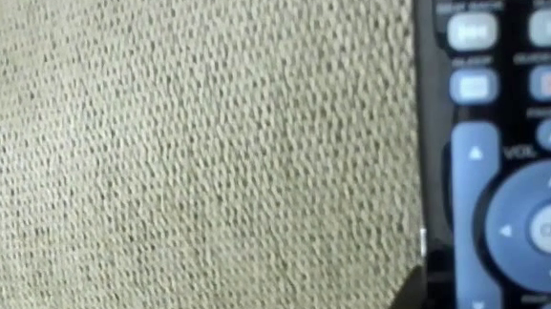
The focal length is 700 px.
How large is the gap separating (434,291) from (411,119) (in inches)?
1.82

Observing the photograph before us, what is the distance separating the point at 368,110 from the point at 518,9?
0.054 meters

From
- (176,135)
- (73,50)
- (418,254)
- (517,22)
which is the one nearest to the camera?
(517,22)

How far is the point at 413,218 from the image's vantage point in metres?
0.171

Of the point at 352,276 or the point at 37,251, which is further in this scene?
the point at 37,251

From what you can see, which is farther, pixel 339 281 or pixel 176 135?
pixel 176 135

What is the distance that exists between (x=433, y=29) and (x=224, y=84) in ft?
0.263

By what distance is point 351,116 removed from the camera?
17.7 cm

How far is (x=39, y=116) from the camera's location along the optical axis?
24.5 centimetres

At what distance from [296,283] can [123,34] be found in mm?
92

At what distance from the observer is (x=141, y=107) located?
0.219 meters

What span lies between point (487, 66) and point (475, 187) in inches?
0.92

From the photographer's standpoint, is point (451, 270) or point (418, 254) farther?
point (418, 254)

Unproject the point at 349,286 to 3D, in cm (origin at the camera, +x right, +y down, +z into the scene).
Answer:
(2.0, 3.6, 18.7)

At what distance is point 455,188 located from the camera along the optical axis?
133mm

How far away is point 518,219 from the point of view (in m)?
0.130

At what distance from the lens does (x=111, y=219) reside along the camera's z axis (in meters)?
0.231

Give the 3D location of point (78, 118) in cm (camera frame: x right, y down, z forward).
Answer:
(-6.0, -1.1, 23.5)

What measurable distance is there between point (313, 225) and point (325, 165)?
18 millimetres

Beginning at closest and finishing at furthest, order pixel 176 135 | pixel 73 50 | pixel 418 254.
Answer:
pixel 418 254 → pixel 176 135 → pixel 73 50

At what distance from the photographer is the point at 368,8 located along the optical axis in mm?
173

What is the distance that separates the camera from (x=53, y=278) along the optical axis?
0.828 ft

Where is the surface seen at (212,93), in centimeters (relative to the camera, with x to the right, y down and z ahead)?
(-1.7, -1.7, 20.3)
